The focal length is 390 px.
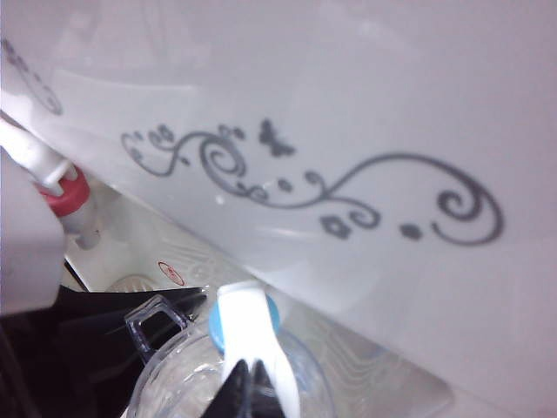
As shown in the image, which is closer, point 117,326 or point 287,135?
point 287,135

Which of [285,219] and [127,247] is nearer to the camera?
[285,219]

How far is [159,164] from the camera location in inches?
3.77

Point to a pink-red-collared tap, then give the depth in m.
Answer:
(65, 196), 0.160 m

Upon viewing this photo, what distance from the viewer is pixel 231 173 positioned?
8.2 centimetres

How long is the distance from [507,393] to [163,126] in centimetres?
8.9

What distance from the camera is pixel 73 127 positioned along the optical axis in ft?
0.36

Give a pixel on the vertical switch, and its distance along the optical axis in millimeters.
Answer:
(250, 326), 109 millimeters

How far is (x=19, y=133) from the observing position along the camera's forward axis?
5.92 inches

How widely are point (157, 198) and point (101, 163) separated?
21mm

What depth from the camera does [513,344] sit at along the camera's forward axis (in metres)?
0.07

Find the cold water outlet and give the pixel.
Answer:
(218,320)

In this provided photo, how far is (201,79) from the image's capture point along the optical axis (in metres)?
0.07

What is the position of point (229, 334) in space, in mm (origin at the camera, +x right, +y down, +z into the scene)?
(-15, 35, 108)

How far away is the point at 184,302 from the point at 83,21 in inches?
5.74

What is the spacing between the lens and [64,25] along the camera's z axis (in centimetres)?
8.2

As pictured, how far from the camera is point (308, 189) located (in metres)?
0.07

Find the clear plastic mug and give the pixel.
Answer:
(183, 375)

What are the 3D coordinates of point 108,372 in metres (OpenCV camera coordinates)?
(-0.066, 0.062, 0.150)

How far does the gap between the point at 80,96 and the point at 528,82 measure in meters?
0.09

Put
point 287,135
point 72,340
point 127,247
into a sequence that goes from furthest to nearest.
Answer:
point 127,247
point 72,340
point 287,135
